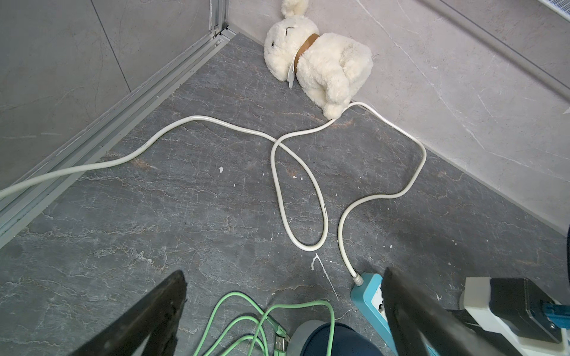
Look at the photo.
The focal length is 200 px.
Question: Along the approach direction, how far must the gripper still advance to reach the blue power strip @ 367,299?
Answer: 11.2 cm along the approach axis.

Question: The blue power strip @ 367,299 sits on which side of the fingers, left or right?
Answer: Right.

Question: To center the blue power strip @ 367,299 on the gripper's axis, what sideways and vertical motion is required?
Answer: The gripper should go 11.8 cm right and 19.4 cm down.

